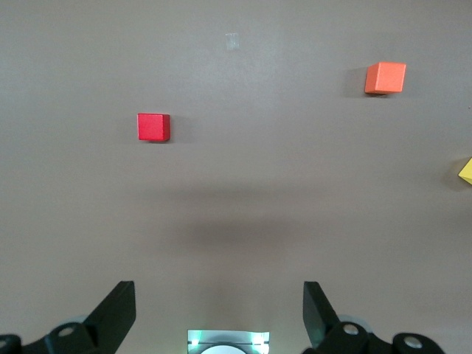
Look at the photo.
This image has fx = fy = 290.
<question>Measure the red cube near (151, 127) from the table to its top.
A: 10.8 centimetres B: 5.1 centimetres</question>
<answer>B: 5.1 centimetres</answer>
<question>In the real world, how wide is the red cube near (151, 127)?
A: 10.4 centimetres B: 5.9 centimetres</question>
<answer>B: 5.9 centimetres</answer>
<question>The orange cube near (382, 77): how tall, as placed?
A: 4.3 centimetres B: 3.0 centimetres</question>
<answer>A: 4.3 centimetres</answer>
